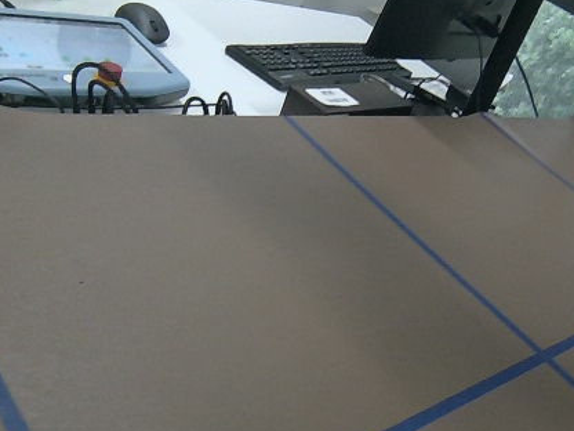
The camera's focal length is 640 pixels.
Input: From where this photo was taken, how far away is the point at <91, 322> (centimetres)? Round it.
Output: 41 centimetres
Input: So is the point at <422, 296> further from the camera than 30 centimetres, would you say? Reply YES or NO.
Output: YES
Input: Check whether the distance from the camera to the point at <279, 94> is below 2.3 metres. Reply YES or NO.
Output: YES
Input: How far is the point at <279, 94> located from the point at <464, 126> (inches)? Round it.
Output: 13 inches
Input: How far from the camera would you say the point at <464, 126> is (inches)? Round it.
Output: 38 inches
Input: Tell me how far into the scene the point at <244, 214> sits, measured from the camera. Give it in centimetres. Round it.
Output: 56 centimetres
